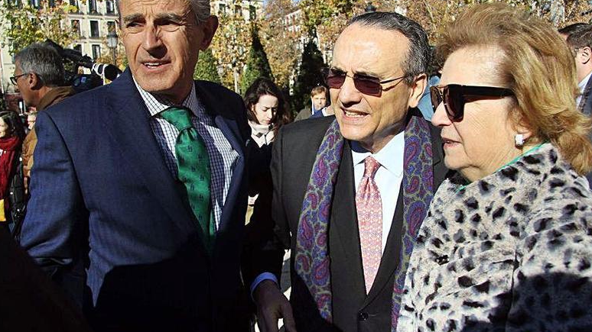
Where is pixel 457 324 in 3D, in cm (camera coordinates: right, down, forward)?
(47, 46, 160)

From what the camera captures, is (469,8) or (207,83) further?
(207,83)

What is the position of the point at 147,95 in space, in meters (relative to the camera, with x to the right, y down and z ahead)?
(-0.58, -0.27, 2.17)

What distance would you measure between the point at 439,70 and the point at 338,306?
1.07 metres

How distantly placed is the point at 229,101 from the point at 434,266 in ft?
4.13

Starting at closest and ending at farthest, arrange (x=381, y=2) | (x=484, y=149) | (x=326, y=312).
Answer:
(x=484, y=149), (x=326, y=312), (x=381, y=2)

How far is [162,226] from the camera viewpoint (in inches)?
76.6

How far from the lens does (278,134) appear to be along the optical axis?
8.53ft

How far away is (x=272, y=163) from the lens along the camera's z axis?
2.55 meters

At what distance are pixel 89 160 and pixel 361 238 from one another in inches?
43.0

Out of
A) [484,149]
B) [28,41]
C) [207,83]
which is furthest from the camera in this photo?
[28,41]

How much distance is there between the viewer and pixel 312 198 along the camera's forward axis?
2.33 metres

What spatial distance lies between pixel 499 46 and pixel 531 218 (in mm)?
593

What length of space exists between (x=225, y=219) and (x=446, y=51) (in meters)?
1.04

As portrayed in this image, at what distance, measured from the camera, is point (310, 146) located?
251cm

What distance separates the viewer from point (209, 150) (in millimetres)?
2258

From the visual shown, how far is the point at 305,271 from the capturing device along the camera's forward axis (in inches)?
90.5

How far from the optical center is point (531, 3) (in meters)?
10.8

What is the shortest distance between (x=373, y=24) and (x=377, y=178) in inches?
25.7

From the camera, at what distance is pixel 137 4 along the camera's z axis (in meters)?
2.13

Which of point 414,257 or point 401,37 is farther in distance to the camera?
point 401,37

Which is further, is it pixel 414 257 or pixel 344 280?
pixel 344 280

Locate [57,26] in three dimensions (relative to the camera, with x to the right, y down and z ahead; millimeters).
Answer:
(-9075, -5333, 21233)
